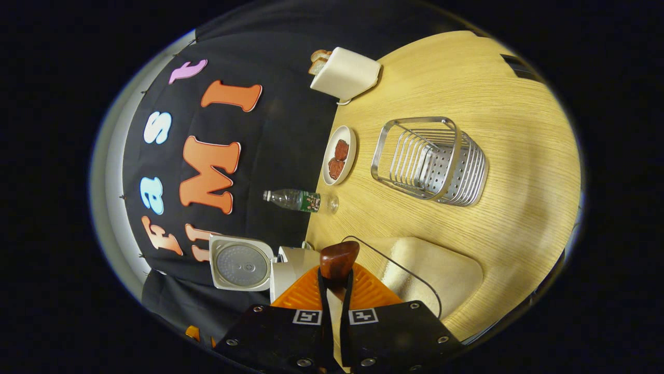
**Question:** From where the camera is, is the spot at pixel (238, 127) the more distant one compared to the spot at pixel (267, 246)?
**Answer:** Yes.

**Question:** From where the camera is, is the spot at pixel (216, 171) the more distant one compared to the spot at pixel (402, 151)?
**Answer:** Yes.

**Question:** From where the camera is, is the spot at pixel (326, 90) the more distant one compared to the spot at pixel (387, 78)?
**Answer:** Yes.

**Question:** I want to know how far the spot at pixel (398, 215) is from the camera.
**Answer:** 29.4 centimetres.

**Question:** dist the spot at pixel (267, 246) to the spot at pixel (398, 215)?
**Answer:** 42.6 centimetres.

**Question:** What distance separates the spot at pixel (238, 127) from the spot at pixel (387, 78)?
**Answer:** 63.5 centimetres.

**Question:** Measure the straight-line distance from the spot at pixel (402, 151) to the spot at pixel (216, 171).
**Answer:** 74.7 centimetres.

